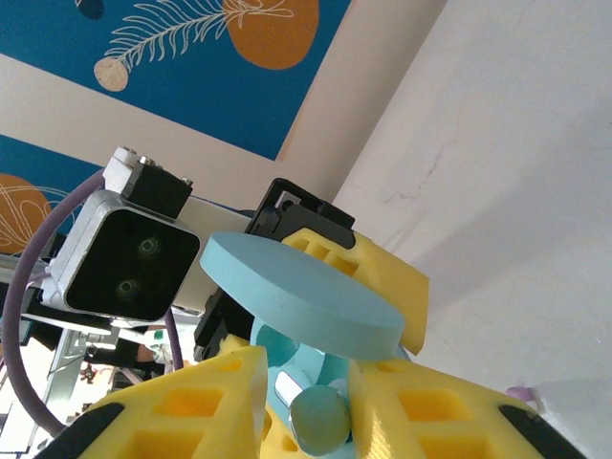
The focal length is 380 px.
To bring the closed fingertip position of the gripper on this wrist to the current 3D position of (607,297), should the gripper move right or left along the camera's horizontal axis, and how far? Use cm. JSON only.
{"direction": "right", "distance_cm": 24.6}

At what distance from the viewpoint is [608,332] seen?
0.30 meters

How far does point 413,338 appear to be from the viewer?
11.0 centimetres

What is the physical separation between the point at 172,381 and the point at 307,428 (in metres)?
0.03

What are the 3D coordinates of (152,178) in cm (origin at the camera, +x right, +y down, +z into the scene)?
(-5.8, -2.0, 14.4)

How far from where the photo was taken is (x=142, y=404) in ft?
0.21

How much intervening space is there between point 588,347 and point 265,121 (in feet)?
1.87

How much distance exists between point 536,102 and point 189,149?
0.54m

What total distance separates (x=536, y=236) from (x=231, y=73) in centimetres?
51.6

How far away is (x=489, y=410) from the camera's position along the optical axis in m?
0.06

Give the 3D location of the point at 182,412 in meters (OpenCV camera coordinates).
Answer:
(-0.023, 0.035, 0.071)

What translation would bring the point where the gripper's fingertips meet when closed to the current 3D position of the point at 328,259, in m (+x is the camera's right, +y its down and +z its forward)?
(0.007, -0.023, 0.035)

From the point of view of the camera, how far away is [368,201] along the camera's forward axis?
2.105 ft

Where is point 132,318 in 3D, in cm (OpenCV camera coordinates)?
(-6.6, 3.4, 14.4)

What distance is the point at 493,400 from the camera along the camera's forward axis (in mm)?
65

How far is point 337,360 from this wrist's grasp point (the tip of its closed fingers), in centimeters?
1.2

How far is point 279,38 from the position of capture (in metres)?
0.62

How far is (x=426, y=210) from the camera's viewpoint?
51.6cm

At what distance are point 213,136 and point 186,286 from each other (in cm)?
55.4

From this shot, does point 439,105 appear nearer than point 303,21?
Yes

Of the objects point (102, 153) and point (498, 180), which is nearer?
point (498, 180)

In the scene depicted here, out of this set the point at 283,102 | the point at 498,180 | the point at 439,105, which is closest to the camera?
the point at 498,180

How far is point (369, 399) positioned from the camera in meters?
0.07

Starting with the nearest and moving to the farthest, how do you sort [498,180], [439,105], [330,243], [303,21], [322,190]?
1. [330,243]
2. [498,180]
3. [439,105]
4. [303,21]
5. [322,190]

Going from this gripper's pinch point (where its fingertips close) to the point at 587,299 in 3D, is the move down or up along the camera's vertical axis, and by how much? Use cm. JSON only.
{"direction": "down", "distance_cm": 2.6}

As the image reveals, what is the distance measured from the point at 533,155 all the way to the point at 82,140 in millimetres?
660

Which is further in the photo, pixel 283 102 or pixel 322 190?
pixel 322 190
